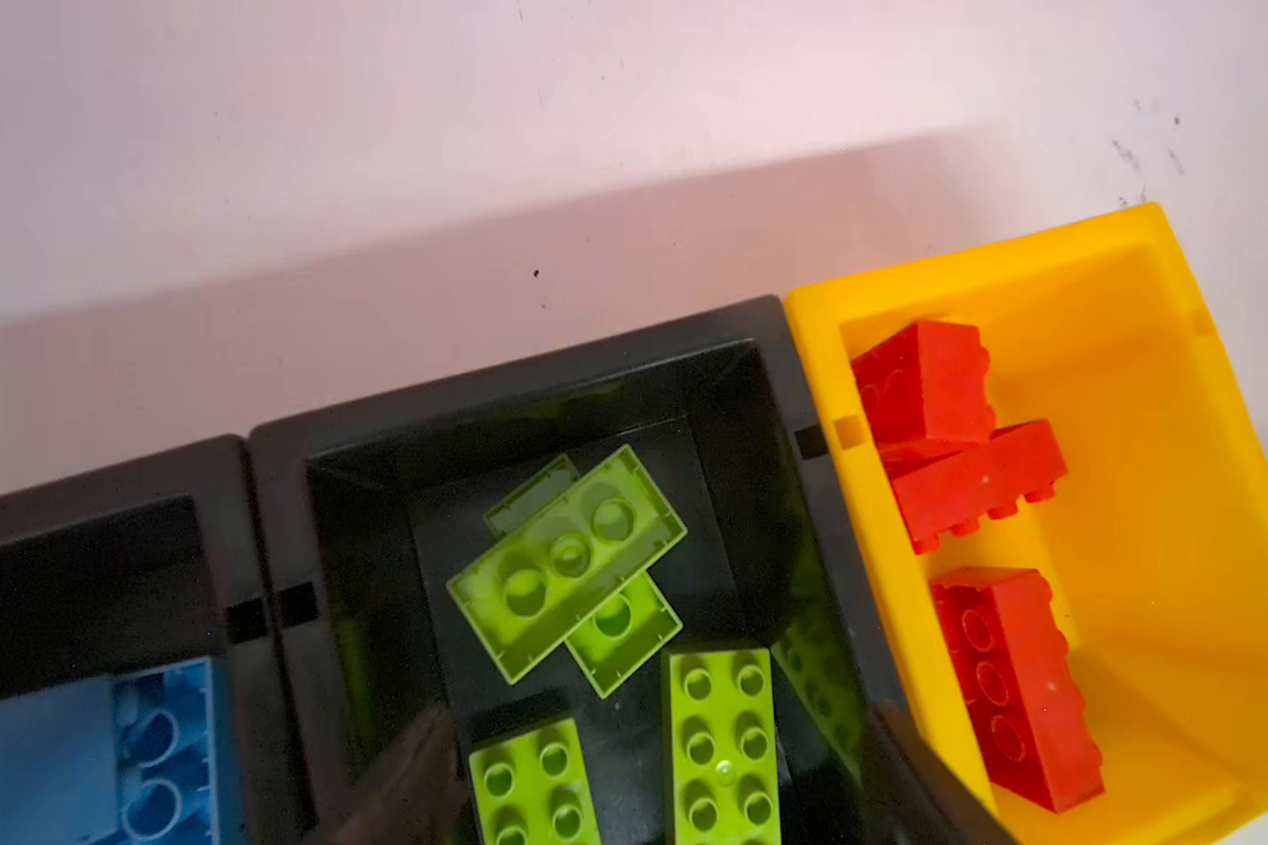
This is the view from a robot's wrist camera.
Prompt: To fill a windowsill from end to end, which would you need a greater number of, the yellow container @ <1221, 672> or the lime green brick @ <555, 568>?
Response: The lime green brick.

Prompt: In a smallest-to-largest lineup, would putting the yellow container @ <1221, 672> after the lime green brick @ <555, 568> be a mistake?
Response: No.

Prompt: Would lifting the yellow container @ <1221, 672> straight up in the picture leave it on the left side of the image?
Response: No.

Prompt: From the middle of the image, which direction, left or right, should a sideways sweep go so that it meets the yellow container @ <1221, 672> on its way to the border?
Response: Right.

